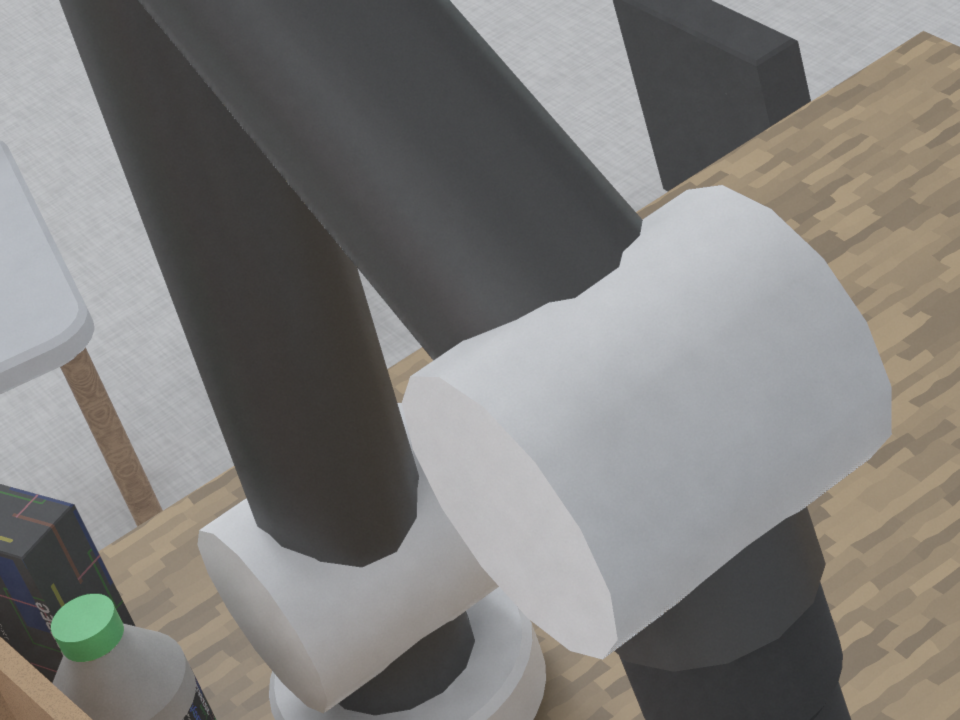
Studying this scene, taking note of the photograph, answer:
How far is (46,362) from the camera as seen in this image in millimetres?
2072

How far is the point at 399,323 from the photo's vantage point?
108.24 inches

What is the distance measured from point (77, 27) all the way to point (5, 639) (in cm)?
39.2

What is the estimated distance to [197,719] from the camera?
43.19 inches

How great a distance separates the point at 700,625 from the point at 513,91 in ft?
0.574

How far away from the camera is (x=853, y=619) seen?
1.141 metres

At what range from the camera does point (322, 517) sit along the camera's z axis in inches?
40.88

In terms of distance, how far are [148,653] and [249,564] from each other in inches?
2.73

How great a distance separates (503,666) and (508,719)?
25 mm

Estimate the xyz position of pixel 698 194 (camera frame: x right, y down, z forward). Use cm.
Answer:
(6.7, -5.1, 73.1)

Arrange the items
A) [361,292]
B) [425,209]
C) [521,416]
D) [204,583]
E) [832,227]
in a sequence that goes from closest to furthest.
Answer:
[521,416] < [425,209] < [361,292] < [204,583] < [832,227]

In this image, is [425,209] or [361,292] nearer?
[425,209]

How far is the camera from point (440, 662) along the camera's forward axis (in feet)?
3.672

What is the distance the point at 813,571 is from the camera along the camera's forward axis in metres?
0.744

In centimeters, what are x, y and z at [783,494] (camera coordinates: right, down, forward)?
(9.0, 4.0, 70.3)

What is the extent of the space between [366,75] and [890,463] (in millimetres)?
564

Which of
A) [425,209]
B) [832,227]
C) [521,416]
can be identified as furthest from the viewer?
[832,227]

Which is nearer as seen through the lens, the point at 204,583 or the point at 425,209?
the point at 425,209

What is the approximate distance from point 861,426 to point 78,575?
51.3cm

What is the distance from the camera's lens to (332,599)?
1057 mm

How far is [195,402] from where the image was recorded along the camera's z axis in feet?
8.976

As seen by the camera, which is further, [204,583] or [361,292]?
[204,583]

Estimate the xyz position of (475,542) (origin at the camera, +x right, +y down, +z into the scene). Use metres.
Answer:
(-0.001, 0.058, 0.748)
